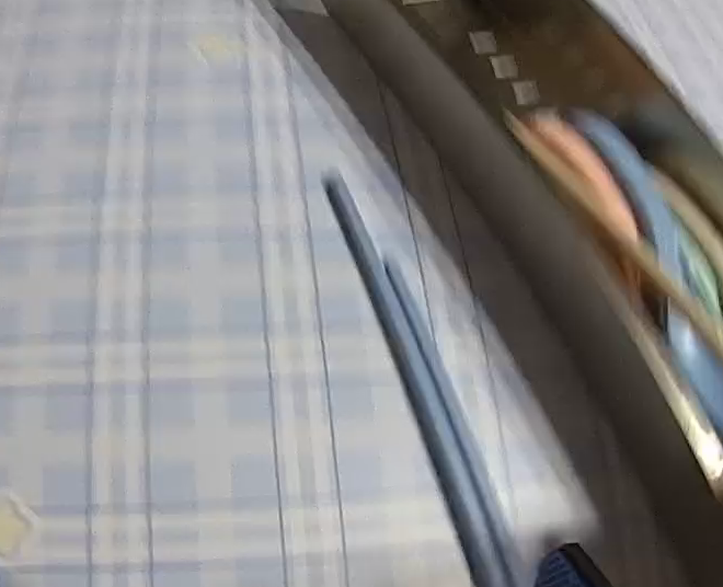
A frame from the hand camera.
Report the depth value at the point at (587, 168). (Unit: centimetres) approximately 23 cm
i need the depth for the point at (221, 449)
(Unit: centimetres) approximately 18 cm
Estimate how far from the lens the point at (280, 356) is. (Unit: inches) approximately 8 in
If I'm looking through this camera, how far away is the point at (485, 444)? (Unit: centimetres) approximately 19 cm
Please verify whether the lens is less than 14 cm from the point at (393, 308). no
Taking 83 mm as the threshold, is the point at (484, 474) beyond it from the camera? yes
